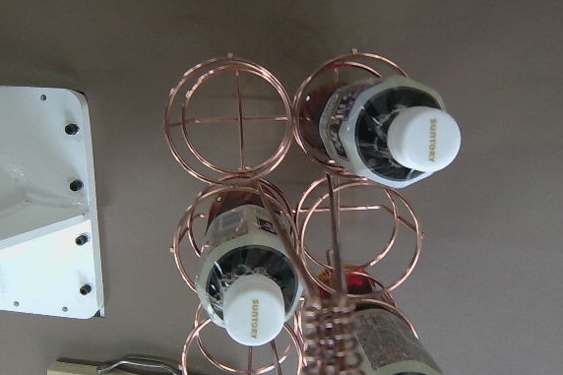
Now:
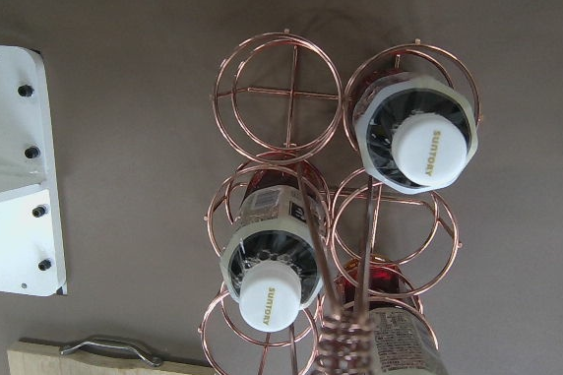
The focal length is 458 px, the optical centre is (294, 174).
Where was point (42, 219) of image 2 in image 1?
[84, 247]
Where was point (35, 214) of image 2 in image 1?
[78, 242]
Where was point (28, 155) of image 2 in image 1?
[72, 187]
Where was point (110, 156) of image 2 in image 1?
[148, 188]
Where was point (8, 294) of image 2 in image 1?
[50, 317]
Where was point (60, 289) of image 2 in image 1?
[98, 312]
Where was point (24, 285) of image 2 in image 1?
[65, 309]
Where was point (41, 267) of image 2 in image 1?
[83, 291]
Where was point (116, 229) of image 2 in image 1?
[152, 255]
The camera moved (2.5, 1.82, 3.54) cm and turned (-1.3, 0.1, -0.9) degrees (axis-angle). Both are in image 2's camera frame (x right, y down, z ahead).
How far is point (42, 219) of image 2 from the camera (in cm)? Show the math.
Same point in image 1: (84, 247)
Lens distortion: small
Without the rotation = (84, 247) rotated by (1.3, -0.1, 0.9) degrees = (83, 233)
Disparity in x = 83 - 42 = 41 px
Pixels from centre = 83 - 294 = -211 px
Depth = (focal length * move right - pixels from centre * move ahead) / disparity = (458 * 2.5 - (-211) * 3.54) / 41 = (1145 - (-746.94)) / 41 = 1891.94 / 41 = 46.1 cm
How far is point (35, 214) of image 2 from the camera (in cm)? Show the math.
Same point in image 1: (78, 242)
Lens distortion: small
Without the rotation = (78, 242) rotated by (1.3, -0.1, 0.9) degrees = (77, 228)
Disparity in x = 77 - 35 = 42 px
Pixels from centre = 77 - 294 = -217 px
Depth = (focal length * move right - pixels from centre * move ahead) / disparity = (458 * 2.5 - (-217) * 3.54) / 42 = (1145 - (-768.18)) / 42 = 1913.18 / 42 = 45.6 cm
